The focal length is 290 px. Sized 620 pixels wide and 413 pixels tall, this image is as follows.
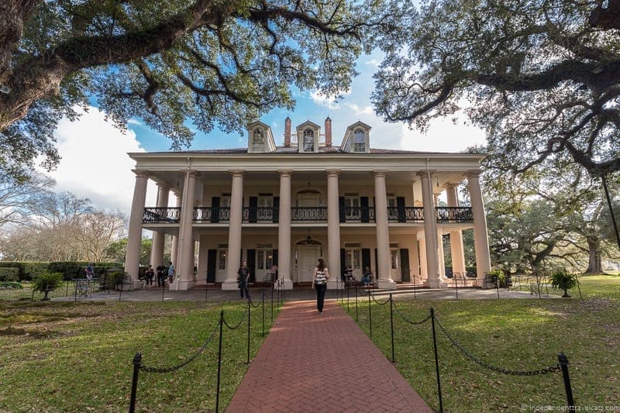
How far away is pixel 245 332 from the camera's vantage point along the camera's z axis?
7.05 m

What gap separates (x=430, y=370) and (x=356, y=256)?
15.9 m

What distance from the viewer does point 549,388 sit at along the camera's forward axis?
3.93 meters

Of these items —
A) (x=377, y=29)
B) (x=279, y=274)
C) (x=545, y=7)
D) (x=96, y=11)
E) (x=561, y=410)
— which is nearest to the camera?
(x=561, y=410)

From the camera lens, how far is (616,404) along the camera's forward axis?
11.4ft

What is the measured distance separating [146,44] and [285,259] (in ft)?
38.5

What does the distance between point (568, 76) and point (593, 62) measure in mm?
531

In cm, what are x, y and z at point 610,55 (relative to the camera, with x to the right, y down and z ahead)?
(653, -328, 621)

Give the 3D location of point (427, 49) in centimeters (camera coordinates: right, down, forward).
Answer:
(326, -435, 795)

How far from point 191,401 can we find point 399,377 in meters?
2.92

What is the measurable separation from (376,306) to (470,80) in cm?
803

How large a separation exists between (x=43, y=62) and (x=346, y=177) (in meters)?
15.4

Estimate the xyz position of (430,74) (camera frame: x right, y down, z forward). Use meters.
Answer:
(3.64, -3.98, 8.62)

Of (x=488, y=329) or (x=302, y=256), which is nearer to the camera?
(x=488, y=329)

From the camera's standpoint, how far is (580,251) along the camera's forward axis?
107 ft

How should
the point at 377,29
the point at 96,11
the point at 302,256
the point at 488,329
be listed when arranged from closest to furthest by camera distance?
the point at 488,329, the point at 96,11, the point at 377,29, the point at 302,256

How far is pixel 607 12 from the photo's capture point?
5594 millimetres

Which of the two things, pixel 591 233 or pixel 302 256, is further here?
pixel 591 233

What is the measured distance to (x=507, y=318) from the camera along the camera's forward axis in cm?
830

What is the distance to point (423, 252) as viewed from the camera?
21531mm

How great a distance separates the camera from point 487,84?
23.3 ft

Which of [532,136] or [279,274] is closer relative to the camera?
[532,136]

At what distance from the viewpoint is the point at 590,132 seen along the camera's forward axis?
10.0m
